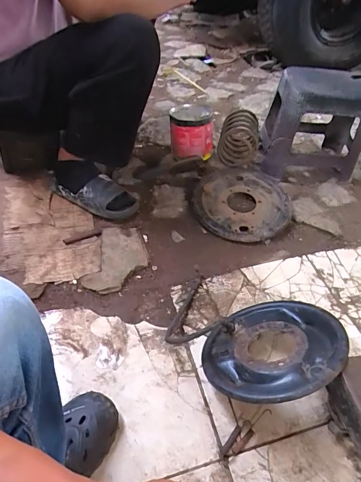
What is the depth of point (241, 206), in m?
1.077
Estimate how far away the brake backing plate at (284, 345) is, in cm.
68.4
